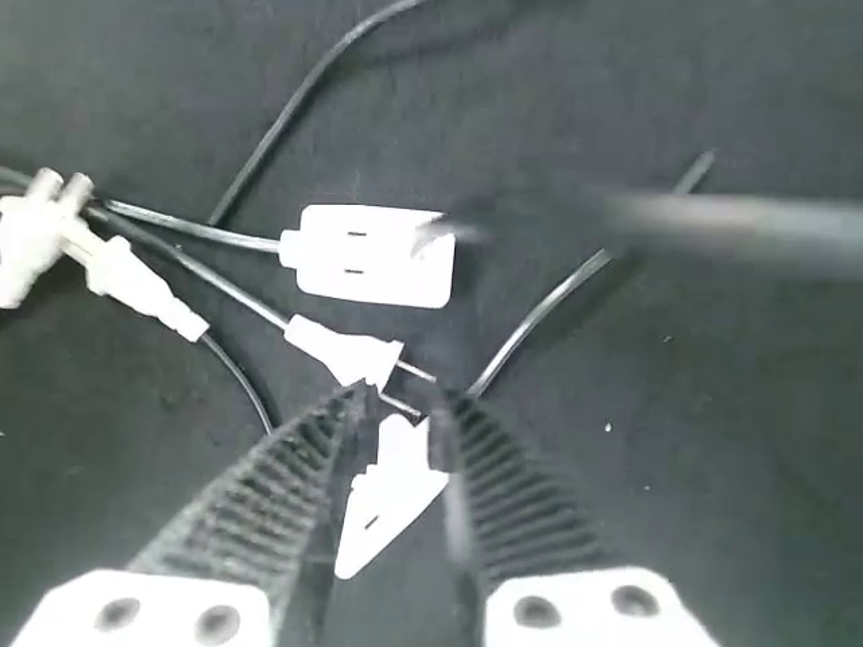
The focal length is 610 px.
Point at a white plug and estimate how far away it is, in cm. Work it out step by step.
Location: (348, 252)
Endpoints: (279, 245), (454, 262)
Apparent span = √((454 - 279)² + (262 - 245)²) = 176 px
True span ≈ 5.9 cm
Distance = focal length · true span / apparent span = 610 · 5.9 / 176 = 20.4 cm
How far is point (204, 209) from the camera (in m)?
0.21
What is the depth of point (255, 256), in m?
0.21
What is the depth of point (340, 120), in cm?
20.8
